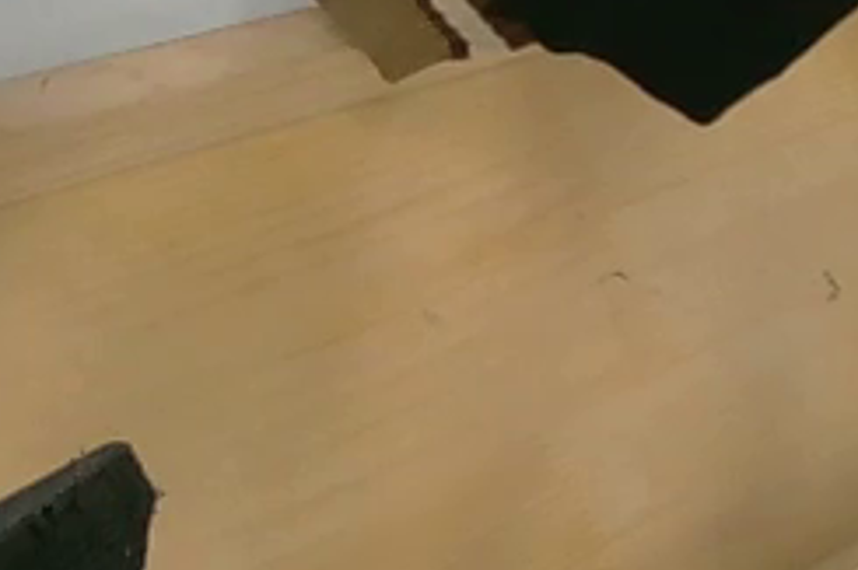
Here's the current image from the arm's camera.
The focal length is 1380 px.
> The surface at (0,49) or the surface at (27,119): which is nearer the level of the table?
The surface at (0,49).
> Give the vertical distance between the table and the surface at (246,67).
2.0 inches.
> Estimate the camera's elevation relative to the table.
15.5 inches.
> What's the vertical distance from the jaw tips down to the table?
10.3 inches.
